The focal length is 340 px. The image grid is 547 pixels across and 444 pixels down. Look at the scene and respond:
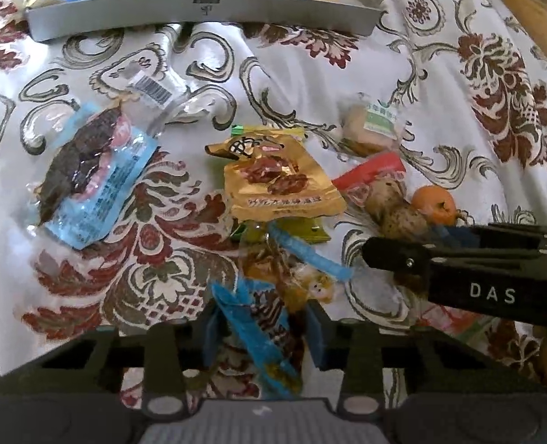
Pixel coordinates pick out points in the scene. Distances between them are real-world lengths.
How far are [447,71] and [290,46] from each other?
0.589 ft

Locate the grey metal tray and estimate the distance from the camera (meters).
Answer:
(198, 12), 0.251 meters

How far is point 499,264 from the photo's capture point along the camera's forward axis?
0.113 m

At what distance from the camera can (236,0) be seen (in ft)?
0.817

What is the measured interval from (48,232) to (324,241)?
0.169 metres

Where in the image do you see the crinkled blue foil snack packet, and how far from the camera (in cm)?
(256, 331), 13.9 cm

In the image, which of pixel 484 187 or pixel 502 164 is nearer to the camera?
pixel 484 187

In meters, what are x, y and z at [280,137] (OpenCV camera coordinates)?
(0.005, -0.057, 0.222)

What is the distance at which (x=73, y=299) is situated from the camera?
0.155 metres

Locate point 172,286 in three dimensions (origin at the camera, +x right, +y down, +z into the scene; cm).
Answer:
(-5.4, 3.5, 17.3)

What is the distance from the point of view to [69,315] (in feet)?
0.483

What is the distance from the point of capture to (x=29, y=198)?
0.160m

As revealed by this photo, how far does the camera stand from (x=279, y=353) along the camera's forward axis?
0.136 meters

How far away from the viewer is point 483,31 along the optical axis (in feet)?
0.906

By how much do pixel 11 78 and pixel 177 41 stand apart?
0.498ft

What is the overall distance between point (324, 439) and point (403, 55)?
34.7cm

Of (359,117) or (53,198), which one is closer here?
(53,198)

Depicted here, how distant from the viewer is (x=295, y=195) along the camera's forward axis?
0.587ft

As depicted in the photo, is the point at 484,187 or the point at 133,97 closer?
the point at 133,97
